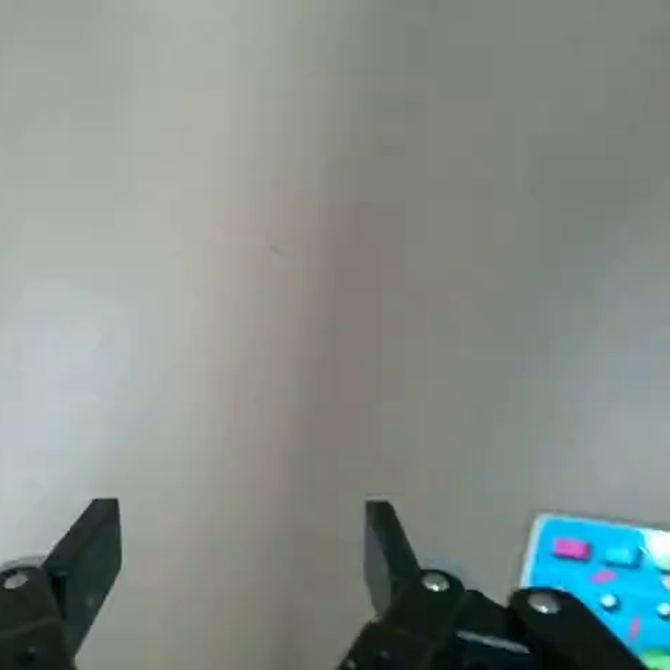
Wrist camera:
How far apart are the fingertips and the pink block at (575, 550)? 29.1 cm
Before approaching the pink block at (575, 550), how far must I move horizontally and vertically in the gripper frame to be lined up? right: 20.0 cm; down: 10.7 cm
